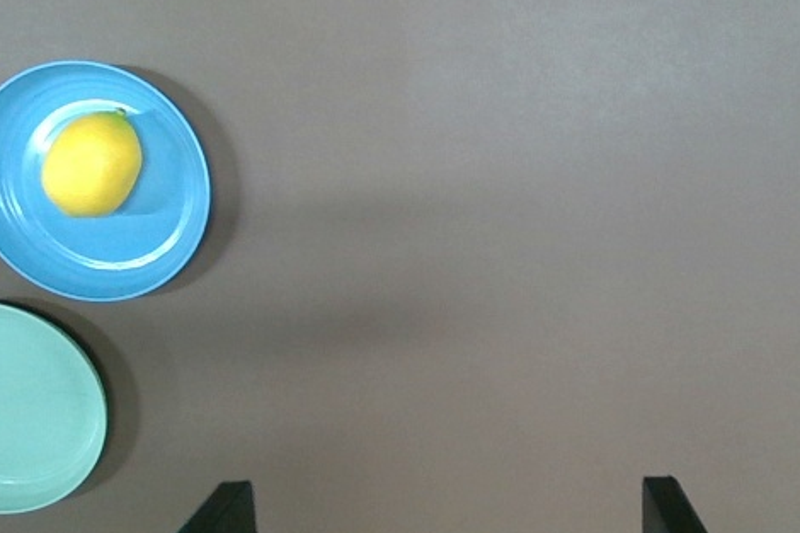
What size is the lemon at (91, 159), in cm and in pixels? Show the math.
Actual span ~ 8.1 cm
Edge pixels: (91, 113), (91, 215)
Span in the image = 215 - 113 = 102 px
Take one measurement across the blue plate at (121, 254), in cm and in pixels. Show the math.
Actual span ~ 20.0 cm
Edge pixels: (87, 62), (87, 300)
Span in the image = 300 - 62 = 238 px
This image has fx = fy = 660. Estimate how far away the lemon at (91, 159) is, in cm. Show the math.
Distance = focal length * actual span / span in the image = 660 * 8.1 / 102 = 52.4 cm
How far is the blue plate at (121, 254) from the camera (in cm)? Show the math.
Distance = focal length * actual span / span in the image = 660 * 20.0 / 238 = 55.5 cm
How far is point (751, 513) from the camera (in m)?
0.621
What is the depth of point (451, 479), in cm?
61.2
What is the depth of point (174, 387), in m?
0.596
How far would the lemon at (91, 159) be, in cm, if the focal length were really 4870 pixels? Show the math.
Distance = focal length * actual span / span in the image = 4870 * 8.1 / 102 = 386.7 cm
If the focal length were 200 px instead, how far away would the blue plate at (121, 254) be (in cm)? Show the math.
Distance = focal length * actual span / span in the image = 200 * 20.0 / 238 = 16.8 cm
